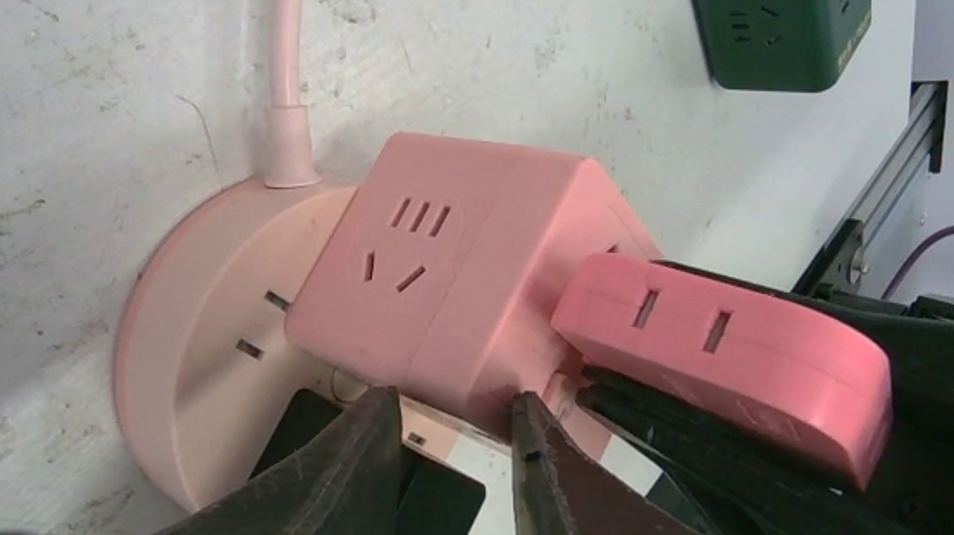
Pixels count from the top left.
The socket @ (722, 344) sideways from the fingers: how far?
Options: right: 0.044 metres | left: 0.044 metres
right: 0.044 metres
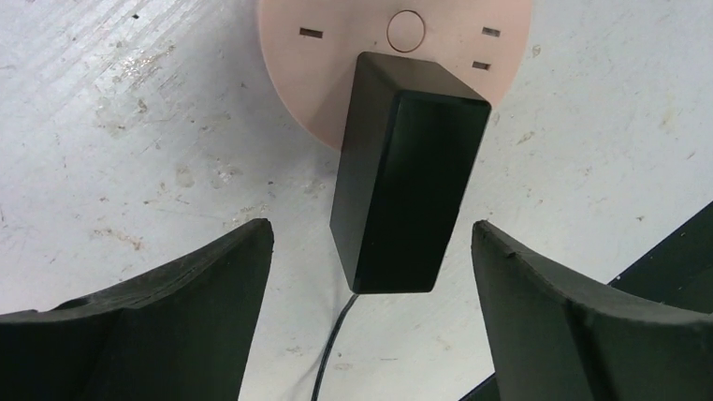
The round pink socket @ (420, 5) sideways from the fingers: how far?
Right: 0.017 metres
